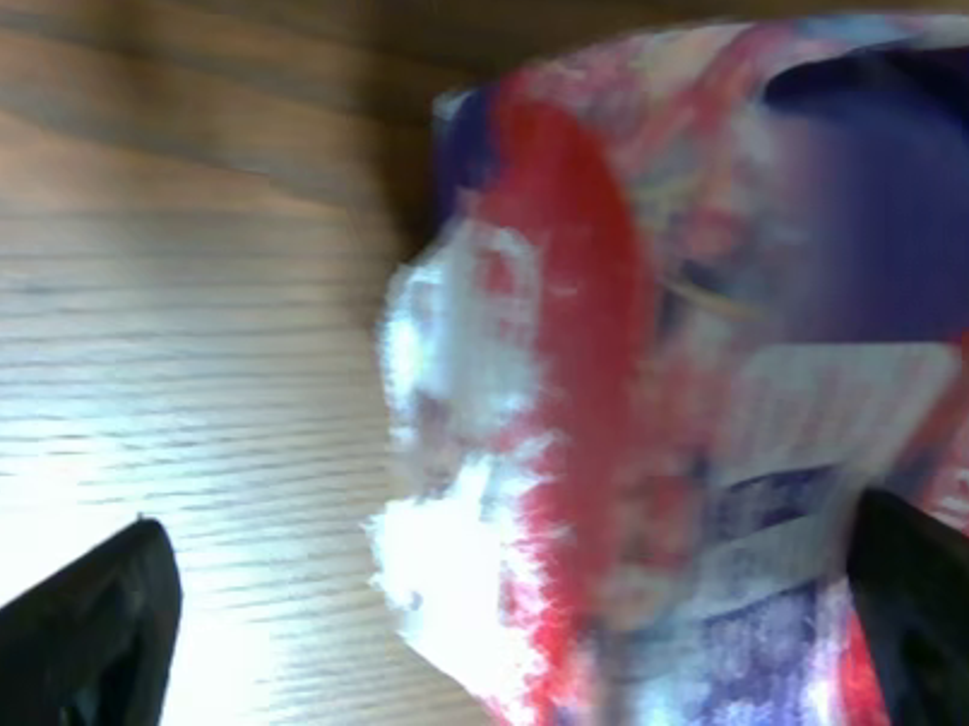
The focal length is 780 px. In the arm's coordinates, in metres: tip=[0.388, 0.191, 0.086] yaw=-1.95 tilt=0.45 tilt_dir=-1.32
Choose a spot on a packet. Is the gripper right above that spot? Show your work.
Packet: at (748, 308)
Spot straight below the gripper: (346, 372)
Offset right in the picture ≈ 0.020 m
Offset up in the picture ≈ 0.035 m
Picture right, in the arm's axes = (cos(yaw), sin(yaw)) = (cos(-1.95), sin(-1.95)) = (-0.370, -0.929)
Picture up, in the arm's axes = (-sin(yaw), cos(yaw)) = (0.929, -0.370)
Move = offset right × picture right + offset up × picture up = 0.020 × (-0.370, -0.929) + 0.035 × (0.929, -0.370) = (0.025, -0.032) m
New position = tip + move = (0.388, 0.191) + (0.025, -0.032) = (0.413, 0.159) m
Distance to move = √(0.025² + (-0.032)²) = 0.041 m
Lined up (within 0.02 m)? 0.041 ≥ 0.02, so no
